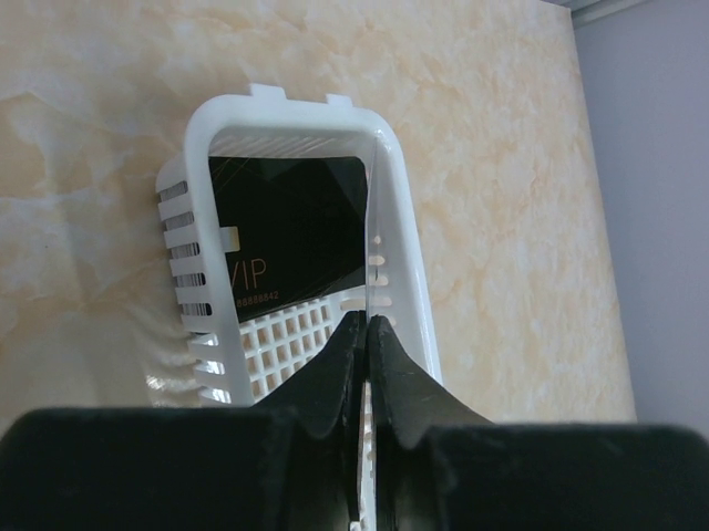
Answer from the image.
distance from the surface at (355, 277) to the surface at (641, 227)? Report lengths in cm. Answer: 59.5 cm
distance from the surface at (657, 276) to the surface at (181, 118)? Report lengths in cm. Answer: 68.8 cm
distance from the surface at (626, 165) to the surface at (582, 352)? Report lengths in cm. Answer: 28.6 cm
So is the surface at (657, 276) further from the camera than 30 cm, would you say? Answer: yep
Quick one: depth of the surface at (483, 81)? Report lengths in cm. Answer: Around 37.4 cm.
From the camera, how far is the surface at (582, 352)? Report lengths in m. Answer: About 0.515 m.
